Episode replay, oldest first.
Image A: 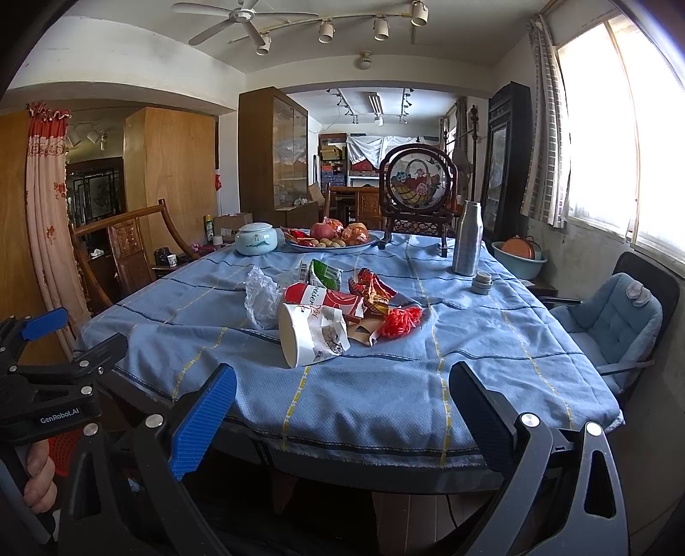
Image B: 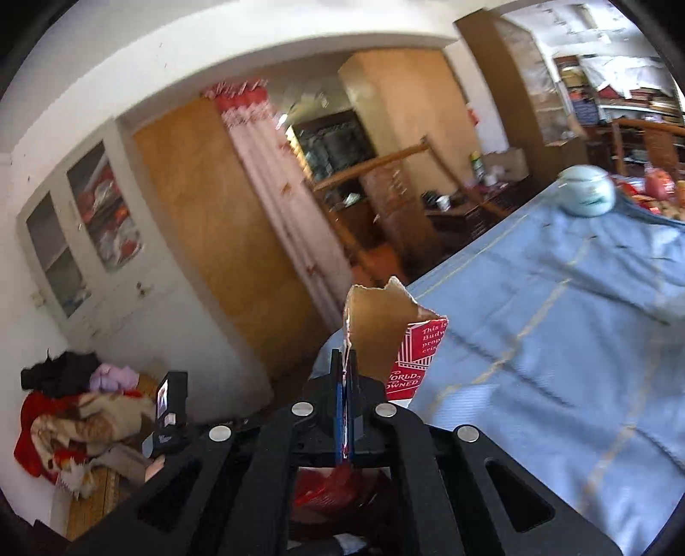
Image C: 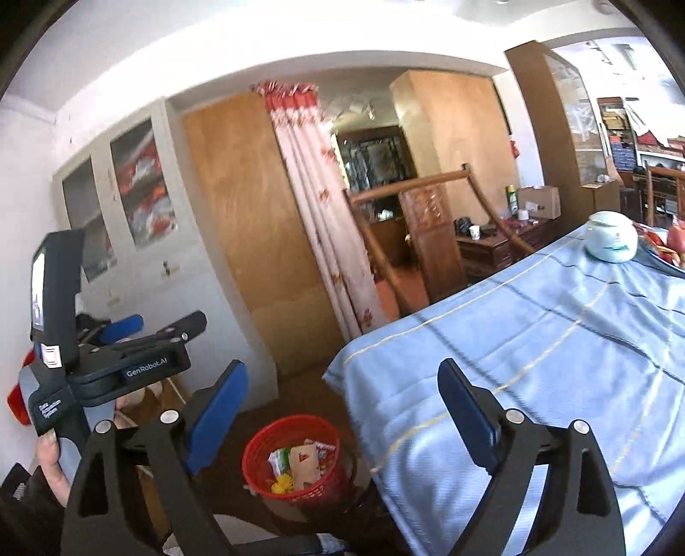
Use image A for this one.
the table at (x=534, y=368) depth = 11.3 in
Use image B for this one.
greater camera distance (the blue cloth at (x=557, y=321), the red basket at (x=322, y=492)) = the red basket
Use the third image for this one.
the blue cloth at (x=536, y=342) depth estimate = 10.3 in
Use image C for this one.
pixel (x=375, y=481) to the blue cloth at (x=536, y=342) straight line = 9.7 in
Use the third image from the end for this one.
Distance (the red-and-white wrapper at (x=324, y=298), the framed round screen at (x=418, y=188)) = 23.4 in
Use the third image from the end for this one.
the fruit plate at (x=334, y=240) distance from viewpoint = 33.5 in
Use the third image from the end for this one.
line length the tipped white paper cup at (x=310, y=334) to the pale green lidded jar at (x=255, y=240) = 21.0 in
